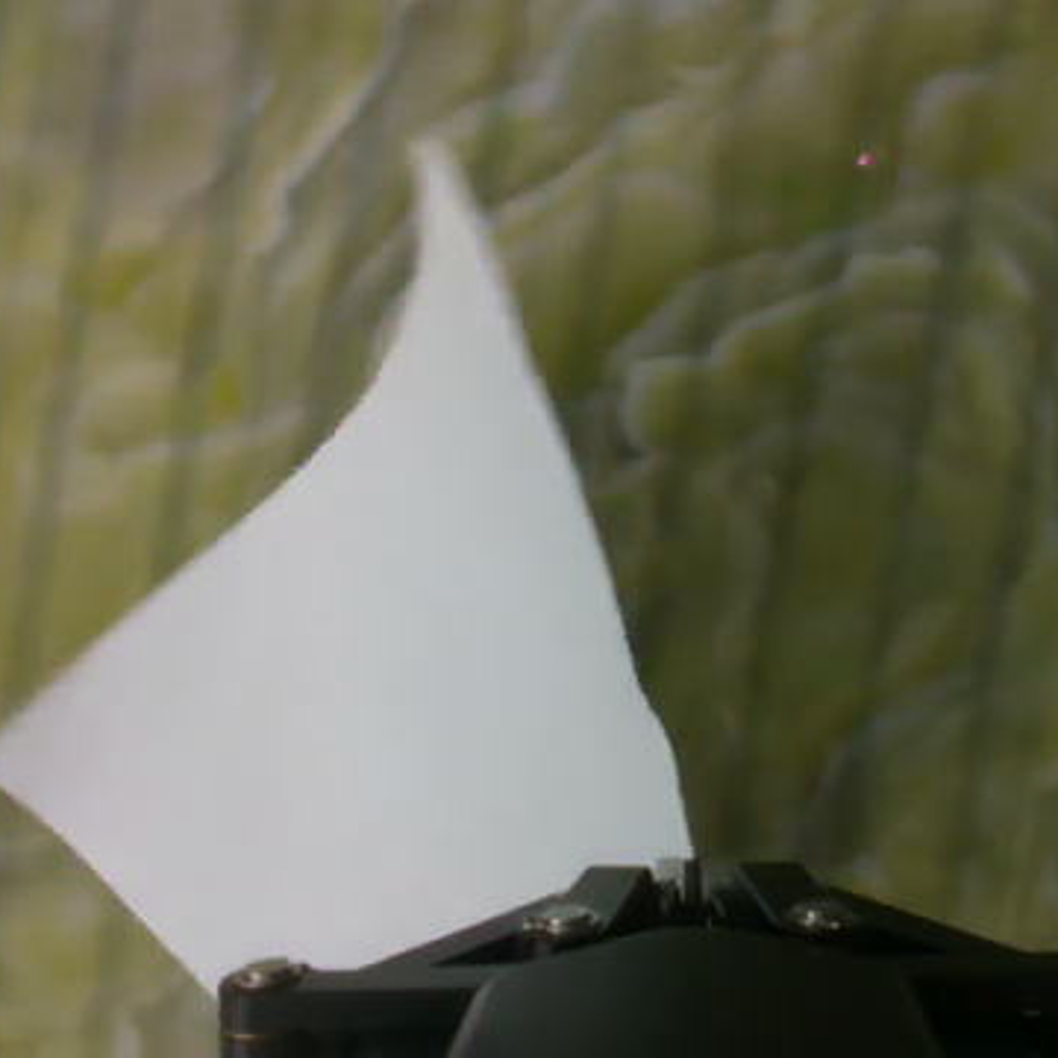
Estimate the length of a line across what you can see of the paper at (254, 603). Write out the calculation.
Real size ≈ 17.4 cm
Endpoints: (74, 665), (580, 492)
Size in pixels = √((580 − 74)² + (665 − 492)²) = 535 px
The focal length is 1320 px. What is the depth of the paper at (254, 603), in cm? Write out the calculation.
Depth = focal length × real size / size in pixels = 1320 × 17.4 / 535 = 42.9 cm
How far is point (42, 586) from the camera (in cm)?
43.4
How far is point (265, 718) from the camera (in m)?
0.443
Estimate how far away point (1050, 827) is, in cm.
47.5
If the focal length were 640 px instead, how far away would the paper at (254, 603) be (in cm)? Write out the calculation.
Depth = focal length × real size / size in pixels = 640 × 17.4 / 535 = 20.8 cm
